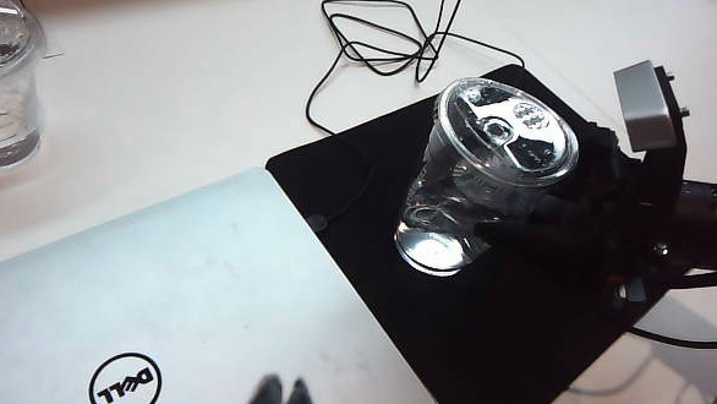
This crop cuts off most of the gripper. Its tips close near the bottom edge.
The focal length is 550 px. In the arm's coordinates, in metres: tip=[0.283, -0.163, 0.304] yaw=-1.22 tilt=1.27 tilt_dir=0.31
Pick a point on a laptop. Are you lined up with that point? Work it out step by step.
Laptop: pixel (118, 345)
Going straight down, the gripper lands: below the image
Offset right in the image ≈ -0.088 m
Offset up in the image ≈ 0.124 m
Image right, in the arm's axes = (cos(yaw), sin(yaw)) = (cos(-1.22), sin(-1.22)) = (0.344, -0.939)
Image up, in the arm's axes = (-sin(yaw), cos(yaw)) = (0.939, 0.344)
Move = offset right * image right + offset up * image up = -0.088 * (0.344, -0.939) + 0.124 * (0.939, 0.344) = (0.086, 0.125) m
New position = tip + move = (0.283, -0.163) + (0.086, 0.125) = (0.369, -0.038) m
Distance to move = sqrt(0.086^2 + 0.125^2) = 0.152 m
Lined up (within 0.02 m)? 0.152 >= 0.02, so no
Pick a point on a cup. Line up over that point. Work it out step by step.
Cup: pixel (498, 147)
Going straight down, the gripper lands: below the image
Offset right in the image ≈ 0.126 m
Offset up in the image ≈ 0.214 m
Image right, in the arm's axes = (cos(yaw), sin(yaw)) = (cos(-1.22), sin(-1.22)) = (0.344, -0.939)
Image up, in the arm's axes = (-sin(yaw), cos(yaw)) = (0.939, 0.344)
Move = offset right * image right + offset up * image up = 0.126 * (0.344, -0.939) + 0.214 * (0.939, 0.344) = (0.244, -0.045) m
New position = tip + move = (0.283, -0.163) + (0.244, -0.045) = (0.527, -0.208) m
Distance to move = sqrt(0.244^2 + (-0.045)^2) = 0.248 m
Lined up before the move (within 0.02 m)? 0.248 >= 0.02, so no
